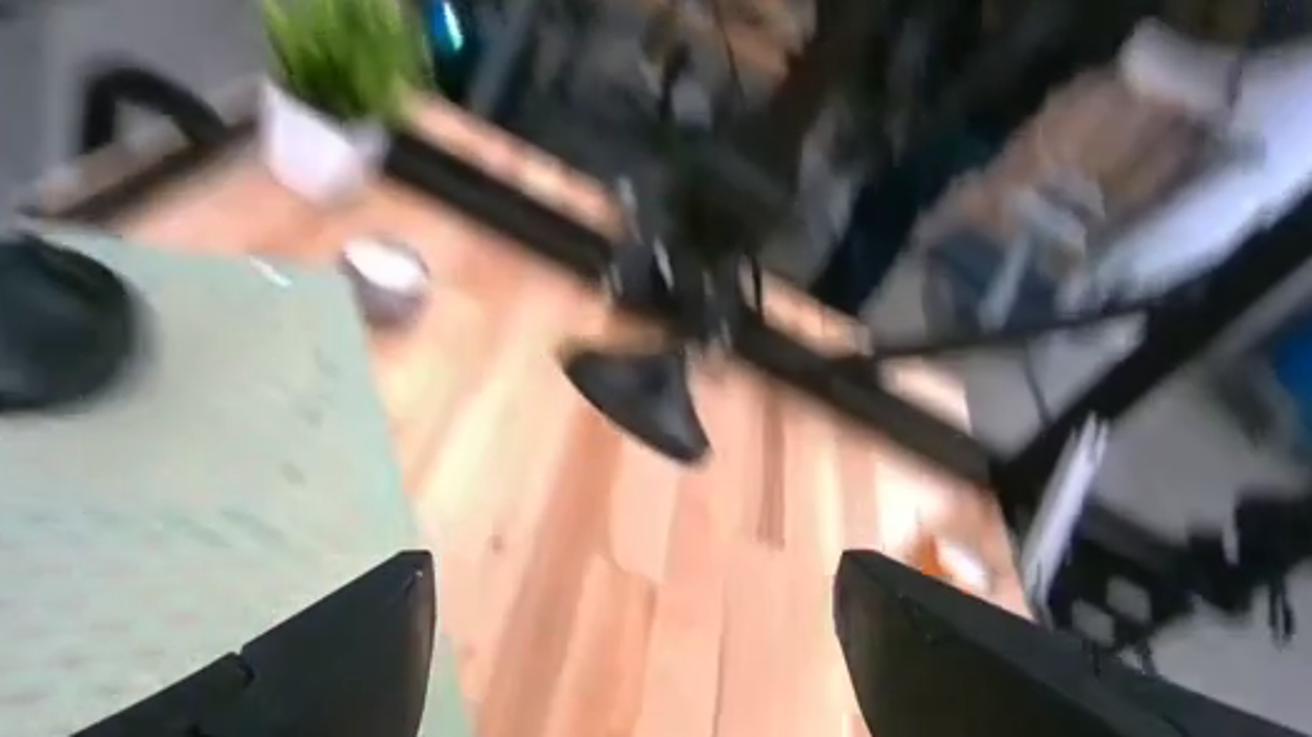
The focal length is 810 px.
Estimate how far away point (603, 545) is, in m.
0.498
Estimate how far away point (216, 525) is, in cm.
21.4
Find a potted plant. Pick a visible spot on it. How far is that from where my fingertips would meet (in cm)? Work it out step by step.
Where the fingertips would meet: at (642, 593), depth ≈ 11.0 cm
Potted plant: at (348, 61), depth ≈ 55.0 cm
Ahead = object depth − fingertip depth = 55.0 − 11.0 = 44.0 cm
Right of the fingertips ≈ -16.0 cm
Down from the fingertips ≈ -28.6 cm
Distance = √(ahead² + right² + down²) = √(44.0² + (-16.0)² + (-28.6)²) = 54.9 cm
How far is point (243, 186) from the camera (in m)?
0.580
